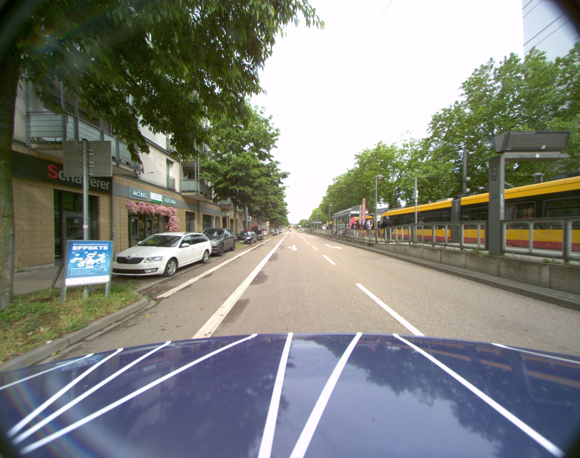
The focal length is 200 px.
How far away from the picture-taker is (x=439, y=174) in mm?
25769

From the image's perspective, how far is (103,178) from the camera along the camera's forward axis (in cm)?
420

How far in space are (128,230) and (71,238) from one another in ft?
7.40

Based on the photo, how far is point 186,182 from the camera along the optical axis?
53.7 ft

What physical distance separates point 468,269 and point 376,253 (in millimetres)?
5471

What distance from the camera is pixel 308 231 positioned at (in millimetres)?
66530

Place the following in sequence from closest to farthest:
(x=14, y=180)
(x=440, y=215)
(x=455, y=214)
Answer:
(x=14, y=180) → (x=455, y=214) → (x=440, y=215)

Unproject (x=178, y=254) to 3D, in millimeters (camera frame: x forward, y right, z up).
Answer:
(7355, -4081, -847)

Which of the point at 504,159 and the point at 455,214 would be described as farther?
the point at 455,214

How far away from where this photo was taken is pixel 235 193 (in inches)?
723

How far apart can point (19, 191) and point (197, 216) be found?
12649 mm

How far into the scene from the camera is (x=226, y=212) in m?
26.6

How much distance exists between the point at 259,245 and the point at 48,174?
15.6 metres

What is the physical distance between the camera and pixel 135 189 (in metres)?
11.7

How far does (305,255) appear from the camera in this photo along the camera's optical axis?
1244cm

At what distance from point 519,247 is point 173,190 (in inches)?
842

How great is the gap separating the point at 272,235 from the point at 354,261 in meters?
37.4

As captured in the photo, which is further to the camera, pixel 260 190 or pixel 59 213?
pixel 260 190

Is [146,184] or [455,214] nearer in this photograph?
[146,184]

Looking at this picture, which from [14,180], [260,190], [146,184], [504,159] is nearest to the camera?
[504,159]

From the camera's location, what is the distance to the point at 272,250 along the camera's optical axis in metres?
15.7

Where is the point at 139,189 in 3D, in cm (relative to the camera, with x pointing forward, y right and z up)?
(1206, -896, 245)

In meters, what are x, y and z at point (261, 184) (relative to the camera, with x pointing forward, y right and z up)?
(16.29, -2.36, 3.74)
